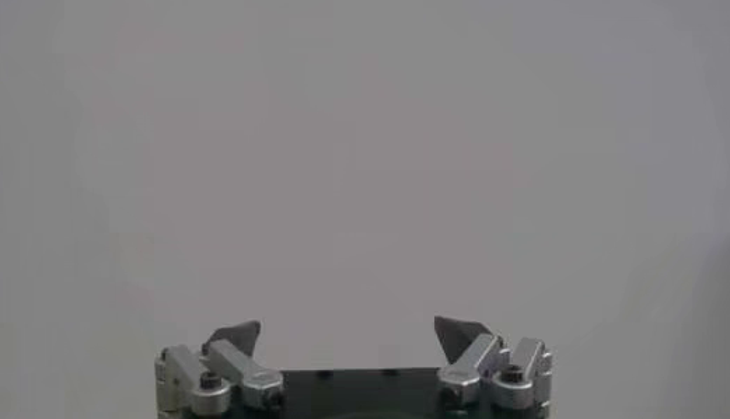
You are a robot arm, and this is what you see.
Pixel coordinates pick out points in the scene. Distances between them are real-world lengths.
(1) Distance, point (x=584, y=16) to point (x=533, y=282)? Round it.
Solution: 0.33 metres
(2) Estimate depth: point (x=376, y=102). Round it.
Solution: 0.56 metres
(3) What's the range from the camera to point (x=639, y=411)? Round it.
Solution: 0.52 metres
(4) quick q: point (x=210, y=307) under 0.3 metres from the cam? Answer yes or no.
Solution: no
(5) Could you estimate how far point (x=402, y=352) is from the camera? Round it.
Solution: 0.54 metres
